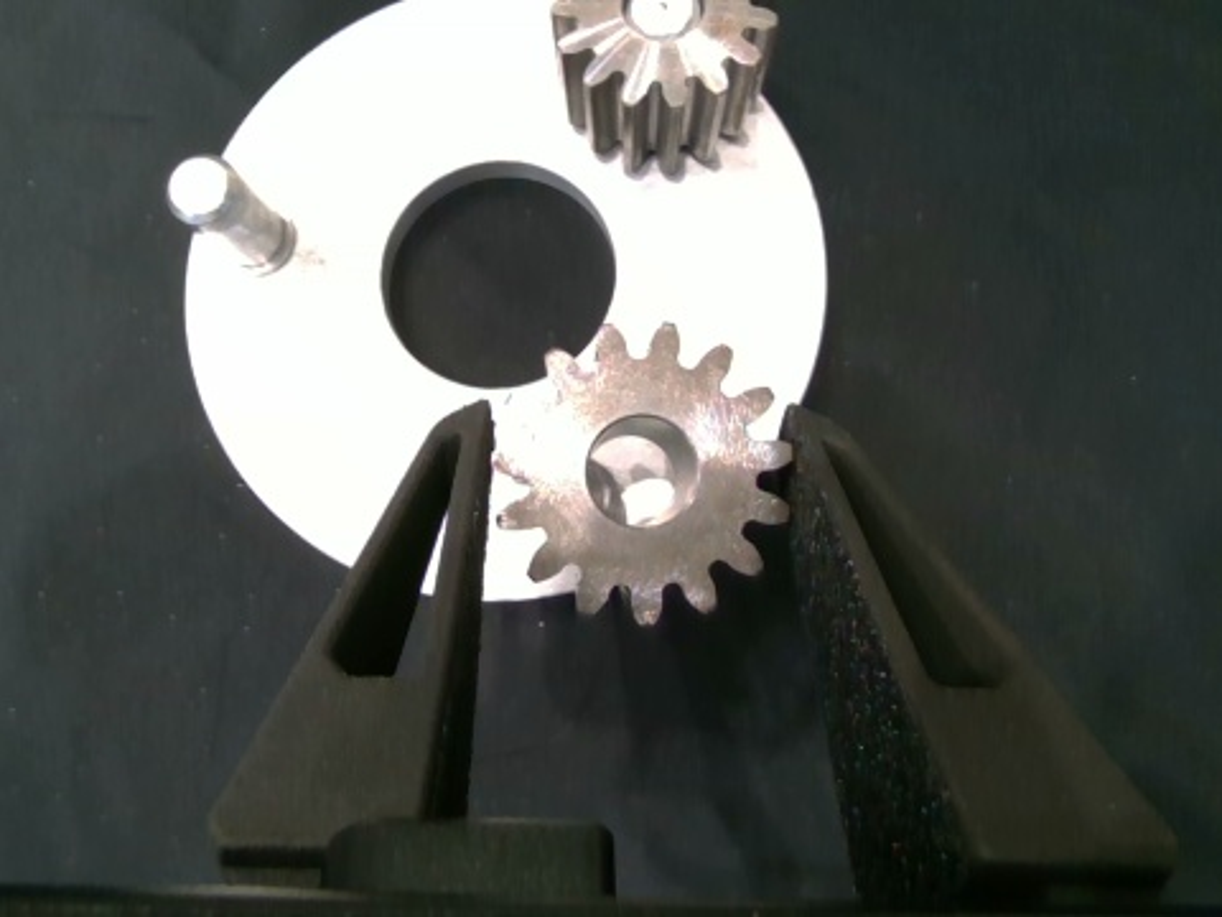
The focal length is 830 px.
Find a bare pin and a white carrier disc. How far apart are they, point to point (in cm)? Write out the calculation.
Bare pin: at (230, 210), depth ≈ 15.8 cm
White carrier disc: at (283, 383), depth ≈ 17.7 cm
Difference across the image ≈ 3.2 cm
Depth difference = 17.7 - 15.8 = 1.9 cm
Straight-line distance = √(difference across the image² + depth difference²) = √(3.2² + 1.9²) = 3.7 cm
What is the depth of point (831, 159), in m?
0.186
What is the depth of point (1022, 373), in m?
0.177
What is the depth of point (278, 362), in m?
0.178
